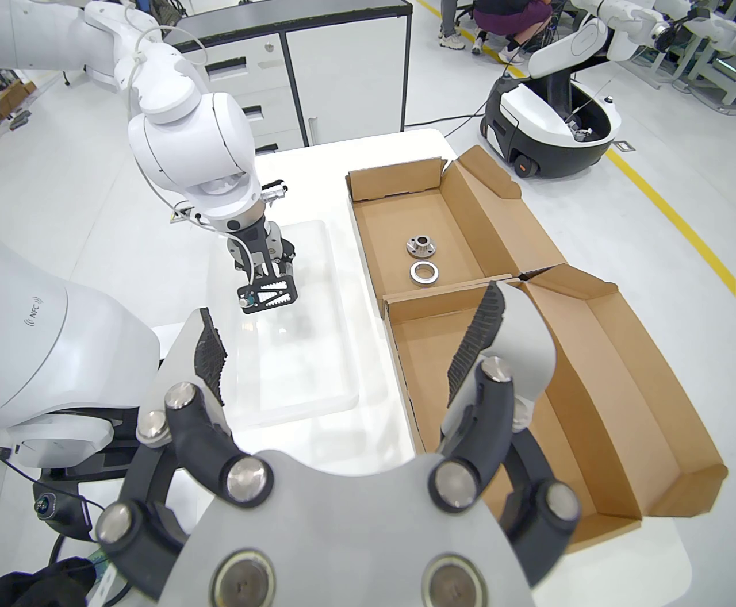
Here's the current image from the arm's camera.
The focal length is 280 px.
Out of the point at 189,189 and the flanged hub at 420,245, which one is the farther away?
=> flanged hub at 420,245
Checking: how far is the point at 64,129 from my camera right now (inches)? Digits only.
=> 93.5
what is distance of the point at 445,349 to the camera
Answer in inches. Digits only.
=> 17.0
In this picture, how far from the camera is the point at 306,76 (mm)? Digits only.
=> 849
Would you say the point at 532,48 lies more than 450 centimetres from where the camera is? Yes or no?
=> no
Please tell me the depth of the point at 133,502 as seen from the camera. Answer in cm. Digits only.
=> 6.3
